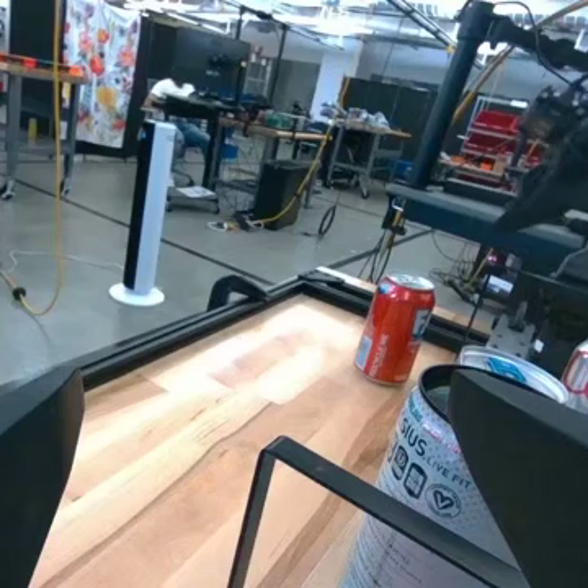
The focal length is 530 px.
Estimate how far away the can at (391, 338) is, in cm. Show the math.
Real span ≈ 12.9 cm
Edge pixels: (377, 382), (412, 276)
Span in pixels = √((412 − 377)² + (382 − 276)²) = 112 px
Distance = focal length × real span ÷ span in pixels = 530 × 12.9 ÷ 112 = 61.0 cm
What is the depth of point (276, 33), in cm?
478.1
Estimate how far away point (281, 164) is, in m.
4.042
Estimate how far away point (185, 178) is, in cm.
448.3
